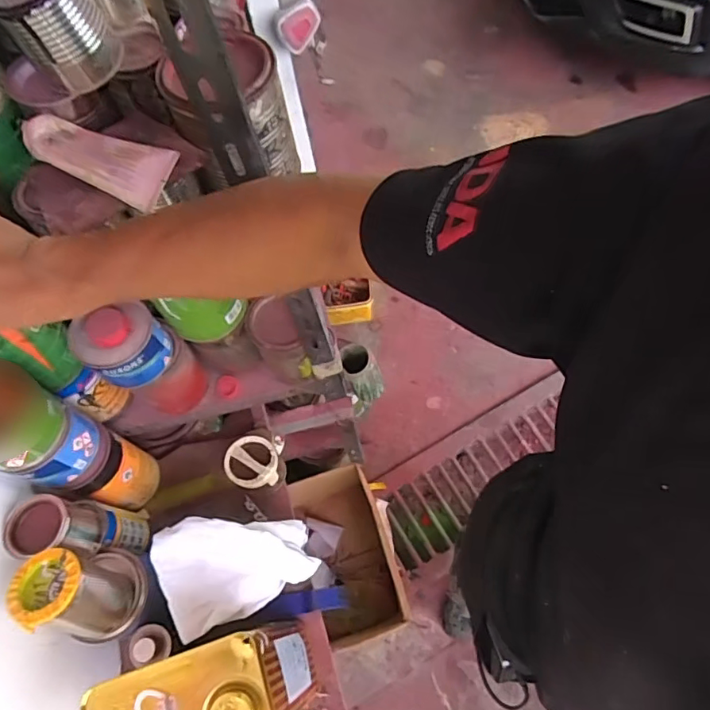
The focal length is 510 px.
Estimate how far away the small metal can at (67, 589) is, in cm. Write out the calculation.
Opposite edges: (6, 590), (144, 603)
Physical span ≈ 15.3 cm
Span in pixels = √((144 − 6)² + (603 − 590)²) = 139 px
Distance from the camera = focal length × physical span ÷ span in pixels = 510 × 15.3 ÷ 139 = 56.1 cm
